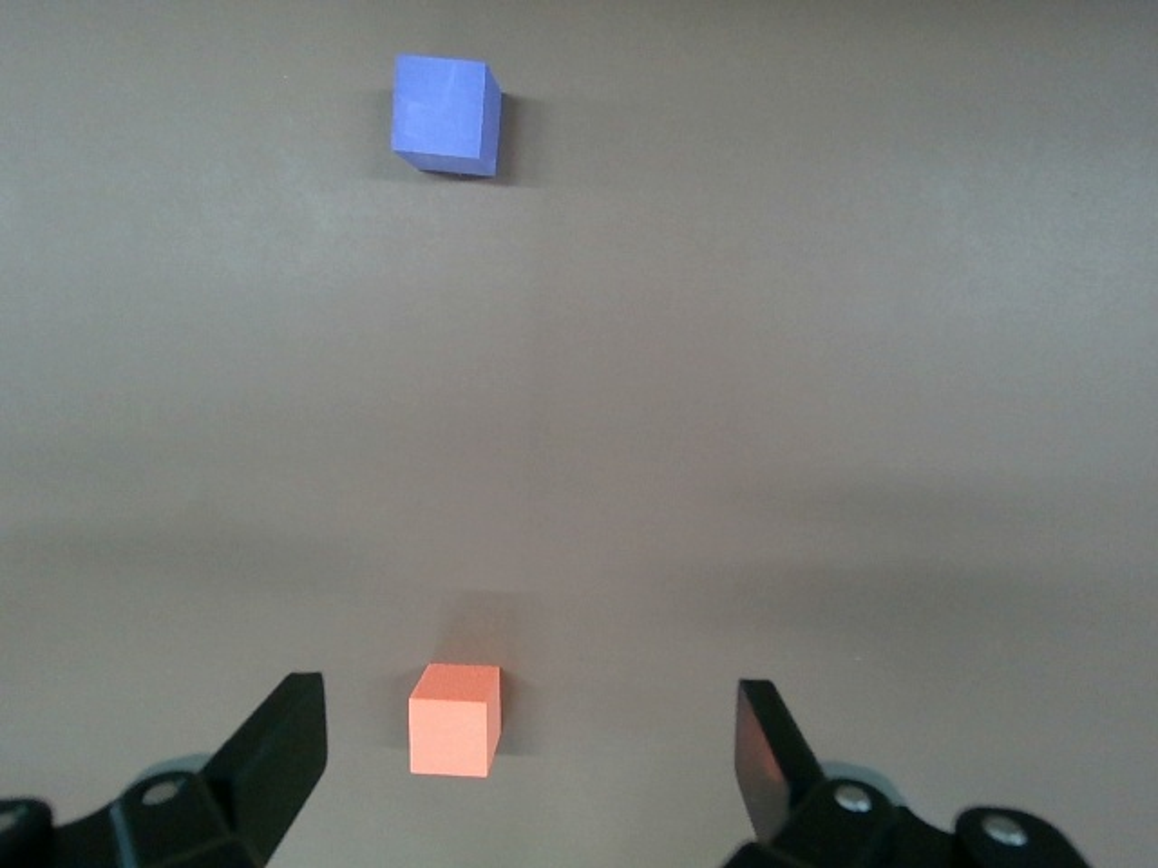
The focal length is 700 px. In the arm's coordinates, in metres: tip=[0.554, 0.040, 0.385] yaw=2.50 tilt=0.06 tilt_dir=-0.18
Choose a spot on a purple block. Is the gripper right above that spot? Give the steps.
Purple block: pixel (444, 113)
Spot straight below the gripper: (590, 442)
Error right in the image: about -0.091 m
Error up in the image: about 0.228 m
Image right, in the arm's axes = (cos(yaw), sin(yaw)) = (cos(2.50), sin(2.50)) = (-0.801, 0.598)
Image up, in the arm's axes = (-sin(yaw), cos(yaw)) = (-0.598, -0.801)
Move = error right * image right + error up * image up = -0.091 * (-0.801, 0.598) + 0.228 * (-0.598, -0.801) = (-0.063, -0.237) m
New position = tip + move = (0.554, 0.040) + (-0.063, -0.237) = (0.491, -0.197) m
Length of the move = sqrt((-0.063)^2 + (-0.237)^2) = 0.245 m
Lined up (within 0.02 m)? 0.245 >= 0.02, so no
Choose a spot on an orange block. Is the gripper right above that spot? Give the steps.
Orange block: pixel (453, 718)
Spot straight below the gripper: (590, 442)
Error right in the image: about -0.106 m
Error up in the image: about -0.204 m
Image right, in the arm's axes = (cos(yaw), sin(yaw)) = (cos(2.50), sin(2.50)) = (-0.801, 0.598)
Image up, in the arm's axes = (-sin(yaw), cos(yaw)) = (-0.598, -0.801)
Move = error right * image right + error up * image up = -0.106 * (-0.801, 0.598) + (-0.204) * (-0.598, -0.801) = (0.207, 0.100) m
New position = tip + move = (0.554, 0.040) + (0.207, 0.100) = (0.761, 0.140) m
Length of the move = sqrt(0.207^2 + 0.100^2) = 0.230 m
Lined up (within 0.02 m)? 0.230 >= 0.02, so no
